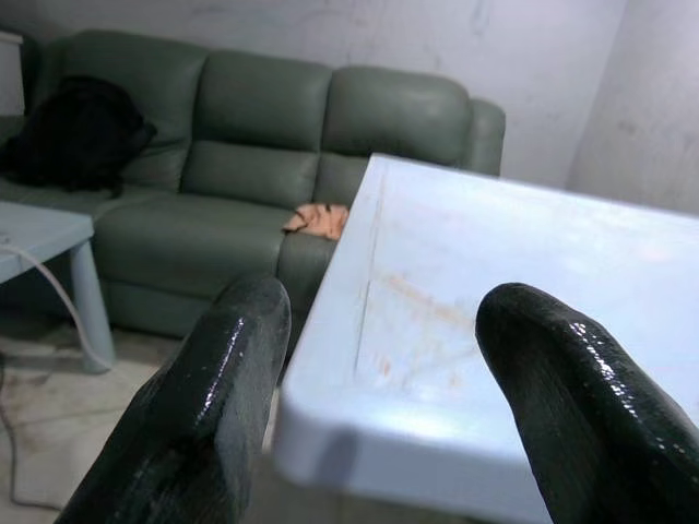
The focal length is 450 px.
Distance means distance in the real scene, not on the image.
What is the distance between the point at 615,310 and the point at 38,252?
103.5cm

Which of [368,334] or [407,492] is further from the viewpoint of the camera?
[368,334]

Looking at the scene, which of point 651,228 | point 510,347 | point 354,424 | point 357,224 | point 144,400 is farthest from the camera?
point 651,228

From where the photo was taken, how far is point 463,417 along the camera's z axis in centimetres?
23.9

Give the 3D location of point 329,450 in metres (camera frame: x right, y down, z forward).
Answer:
(-0.012, 0.094, 0.220)

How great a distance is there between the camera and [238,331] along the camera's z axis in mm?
72

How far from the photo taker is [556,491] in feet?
0.240

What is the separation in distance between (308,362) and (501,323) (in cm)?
18.2

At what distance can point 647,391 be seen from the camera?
0.063 metres

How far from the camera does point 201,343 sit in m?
0.070

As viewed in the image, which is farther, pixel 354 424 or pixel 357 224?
pixel 357 224

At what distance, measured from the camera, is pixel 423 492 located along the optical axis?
0.225 meters

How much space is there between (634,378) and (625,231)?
76.9 centimetres

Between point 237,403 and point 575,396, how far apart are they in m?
0.050

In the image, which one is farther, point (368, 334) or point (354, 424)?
point (368, 334)

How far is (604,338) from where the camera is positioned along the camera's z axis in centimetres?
7.3

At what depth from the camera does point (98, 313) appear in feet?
3.886

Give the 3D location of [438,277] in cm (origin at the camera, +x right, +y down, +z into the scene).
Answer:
(7.8, 1.5, 41.2)

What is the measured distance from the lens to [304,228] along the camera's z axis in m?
1.252

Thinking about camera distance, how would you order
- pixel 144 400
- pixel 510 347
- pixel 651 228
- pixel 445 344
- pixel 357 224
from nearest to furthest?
pixel 144 400, pixel 510 347, pixel 445 344, pixel 357 224, pixel 651 228

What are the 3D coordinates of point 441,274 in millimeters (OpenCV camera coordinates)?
(83, 13, 422)

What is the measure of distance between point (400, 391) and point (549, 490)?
0.179m

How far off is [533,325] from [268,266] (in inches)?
44.99
